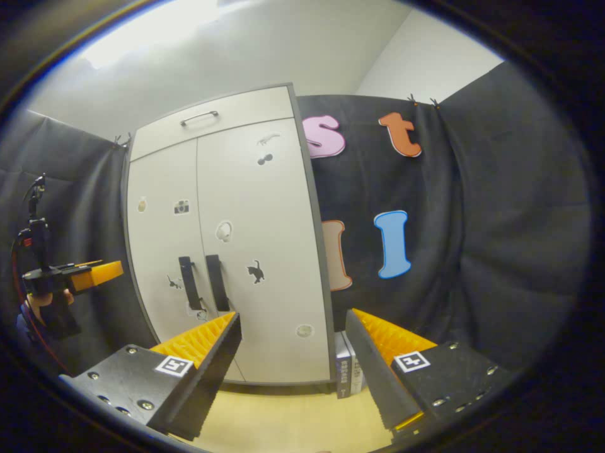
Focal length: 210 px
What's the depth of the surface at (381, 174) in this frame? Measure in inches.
30.0 inches
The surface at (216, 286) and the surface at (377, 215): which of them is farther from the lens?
the surface at (377, 215)
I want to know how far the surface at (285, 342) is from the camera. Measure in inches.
16.3 inches
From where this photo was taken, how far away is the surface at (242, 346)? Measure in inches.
16.3 inches
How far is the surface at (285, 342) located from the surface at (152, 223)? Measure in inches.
19.0 inches
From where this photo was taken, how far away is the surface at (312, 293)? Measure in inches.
16.5 inches
